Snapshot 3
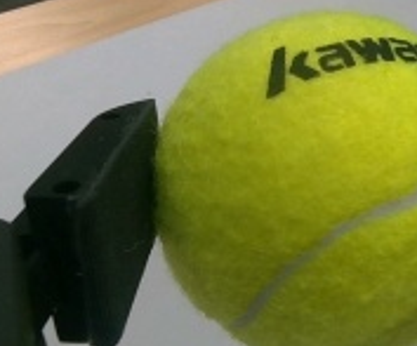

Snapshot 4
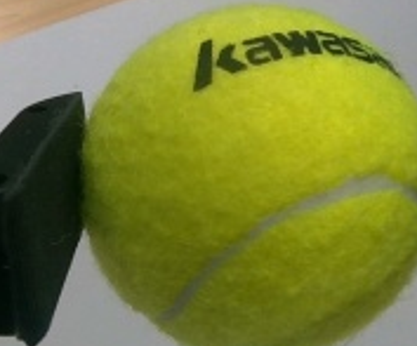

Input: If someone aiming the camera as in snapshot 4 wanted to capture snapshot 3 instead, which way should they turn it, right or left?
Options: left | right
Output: left
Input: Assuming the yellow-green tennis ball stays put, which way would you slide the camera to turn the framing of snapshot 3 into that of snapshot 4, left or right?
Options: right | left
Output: right
